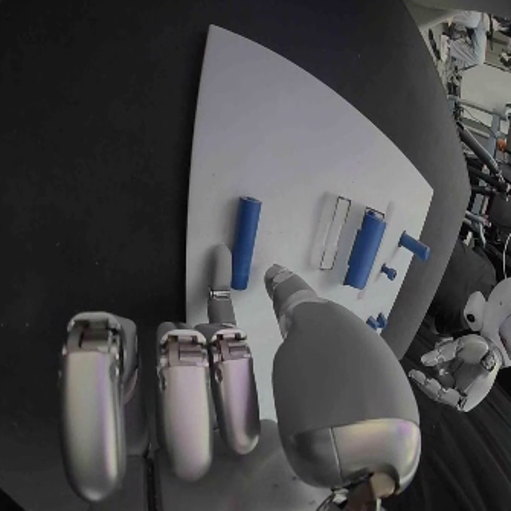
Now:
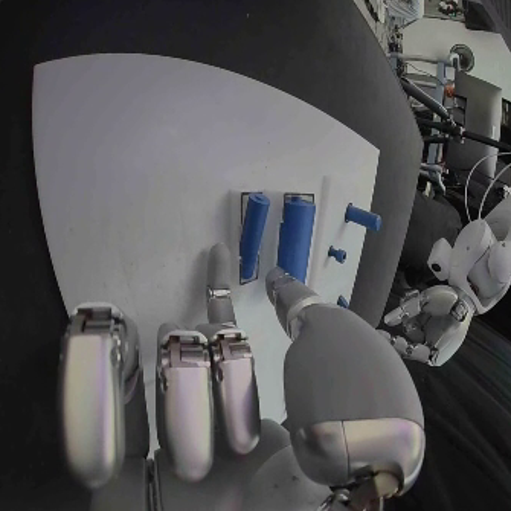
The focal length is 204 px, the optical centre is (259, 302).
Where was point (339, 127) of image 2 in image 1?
[406, 162]
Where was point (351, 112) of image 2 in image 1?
[416, 151]
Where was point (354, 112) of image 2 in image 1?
[419, 151]
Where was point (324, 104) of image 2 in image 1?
[398, 140]
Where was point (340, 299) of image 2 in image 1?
[380, 317]
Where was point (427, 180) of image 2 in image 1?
[469, 230]
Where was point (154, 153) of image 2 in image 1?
[281, 139]
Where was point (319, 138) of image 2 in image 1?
[391, 167]
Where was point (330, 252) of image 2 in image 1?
[383, 268]
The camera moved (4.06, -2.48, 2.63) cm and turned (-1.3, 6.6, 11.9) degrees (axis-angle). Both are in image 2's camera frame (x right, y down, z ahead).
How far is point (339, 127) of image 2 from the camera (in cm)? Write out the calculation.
Same point in image 1: (406, 162)
Lens distortion: too large to triangulate
Depth by eye ≈ 18.3 cm
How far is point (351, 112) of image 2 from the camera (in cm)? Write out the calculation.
Same point in image 1: (416, 151)
Lens distortion: too large to triangulate
Depth by eye ≈ 19.6 cm
